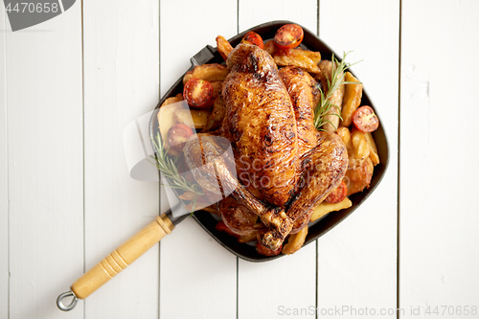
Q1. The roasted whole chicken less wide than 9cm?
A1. No

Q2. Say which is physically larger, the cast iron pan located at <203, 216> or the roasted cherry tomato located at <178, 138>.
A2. cast iron pan

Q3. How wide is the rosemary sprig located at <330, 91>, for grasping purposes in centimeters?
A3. 4.7

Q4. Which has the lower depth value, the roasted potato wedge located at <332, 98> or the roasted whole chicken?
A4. roasted whole chicken

